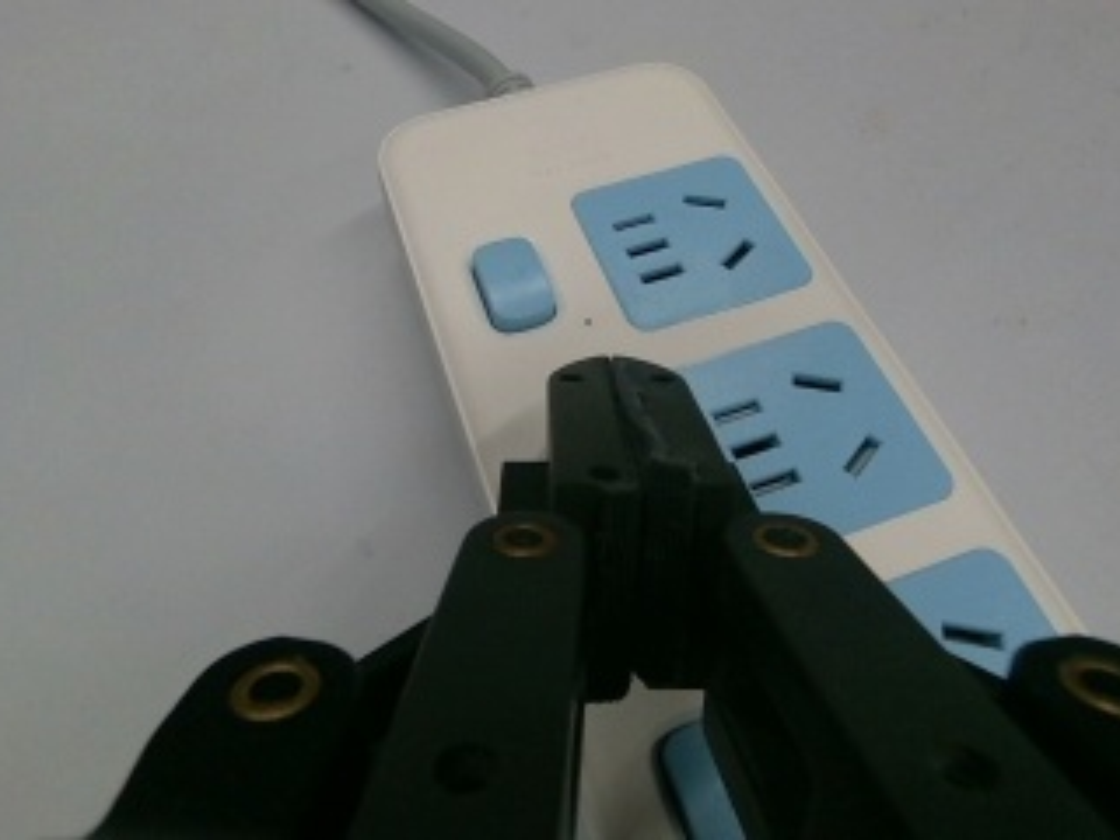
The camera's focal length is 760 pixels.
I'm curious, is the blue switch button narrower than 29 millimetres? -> yep
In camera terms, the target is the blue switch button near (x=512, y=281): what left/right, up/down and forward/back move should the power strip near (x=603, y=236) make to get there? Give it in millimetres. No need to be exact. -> 16 millimetres left, 10 millimetres down and 7 millimetres back
